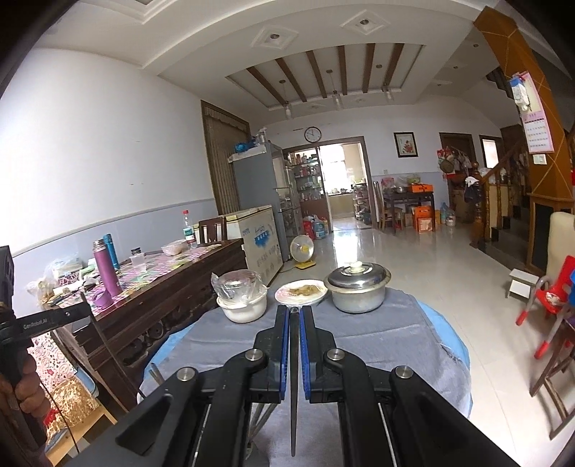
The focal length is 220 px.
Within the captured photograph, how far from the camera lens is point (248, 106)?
3.202 m

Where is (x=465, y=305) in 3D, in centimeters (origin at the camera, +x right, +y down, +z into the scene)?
(140.2, 42.0, 133.2)

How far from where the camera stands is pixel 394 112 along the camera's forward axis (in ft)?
12.028

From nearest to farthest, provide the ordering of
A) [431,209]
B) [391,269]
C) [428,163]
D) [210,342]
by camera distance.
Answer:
1. [210,342]
2. [391,269]
3. [431,209]
4. [428,163]

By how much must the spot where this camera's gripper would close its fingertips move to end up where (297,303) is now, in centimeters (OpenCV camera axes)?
(2.0, 13.2, 61.5)

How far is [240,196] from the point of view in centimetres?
321.7

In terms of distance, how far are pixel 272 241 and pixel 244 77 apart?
7.766ft

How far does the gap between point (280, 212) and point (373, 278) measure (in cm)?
259.0

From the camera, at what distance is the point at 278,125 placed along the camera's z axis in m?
4.353

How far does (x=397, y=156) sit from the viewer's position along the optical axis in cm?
398.8

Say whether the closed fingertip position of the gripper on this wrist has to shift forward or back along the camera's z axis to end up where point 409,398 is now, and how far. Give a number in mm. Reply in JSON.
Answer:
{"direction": "back", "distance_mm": 77}

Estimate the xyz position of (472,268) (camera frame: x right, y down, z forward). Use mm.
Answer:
(1999, 169, 1841)

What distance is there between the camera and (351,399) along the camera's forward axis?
0.183ft

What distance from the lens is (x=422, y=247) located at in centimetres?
281.5

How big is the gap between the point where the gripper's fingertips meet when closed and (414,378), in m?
0.081

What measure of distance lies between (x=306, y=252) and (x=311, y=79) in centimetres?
270.7

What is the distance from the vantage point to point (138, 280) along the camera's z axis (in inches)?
27.95

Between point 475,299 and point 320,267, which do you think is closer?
point 475,299

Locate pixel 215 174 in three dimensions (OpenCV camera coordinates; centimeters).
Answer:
(-101.7, -106.7, 272.6)

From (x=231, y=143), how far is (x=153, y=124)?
1694 millimetres

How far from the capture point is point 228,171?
119.58 inches

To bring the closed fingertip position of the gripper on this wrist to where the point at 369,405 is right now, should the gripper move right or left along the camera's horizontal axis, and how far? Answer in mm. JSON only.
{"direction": "right", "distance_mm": 22}

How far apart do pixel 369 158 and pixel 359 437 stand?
490.6 centimetres

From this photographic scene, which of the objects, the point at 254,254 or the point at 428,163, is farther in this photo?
the point at 428,163

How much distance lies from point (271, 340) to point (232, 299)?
2.074ft

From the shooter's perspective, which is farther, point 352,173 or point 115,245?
point 352,173

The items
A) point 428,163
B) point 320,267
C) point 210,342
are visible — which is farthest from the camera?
point 428,163
